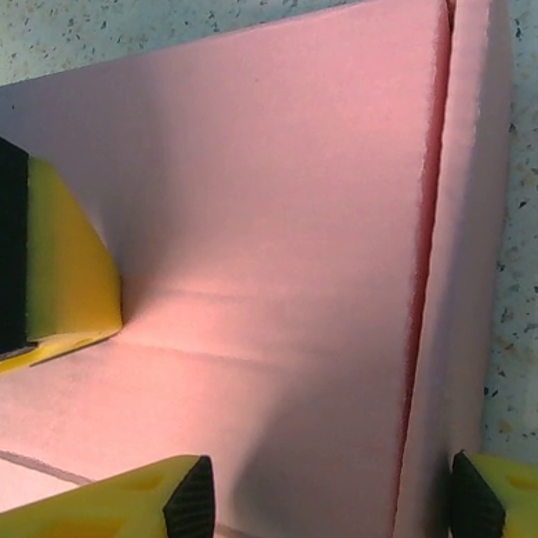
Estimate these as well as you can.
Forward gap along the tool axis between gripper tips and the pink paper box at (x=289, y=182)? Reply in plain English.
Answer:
In the pointing direction, the distance still to close between the jaws and the pink paper box at (x=289, y=182) is 1.2 inches.
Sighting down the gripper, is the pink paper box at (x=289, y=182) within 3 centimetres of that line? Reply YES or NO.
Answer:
NO.
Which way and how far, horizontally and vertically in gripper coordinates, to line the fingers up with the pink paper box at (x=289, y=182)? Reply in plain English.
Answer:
Aligning the claw with the pink paper box at (x=289, y=182) in the tool frame takes 0.3 inches left and 1.7 inches up.
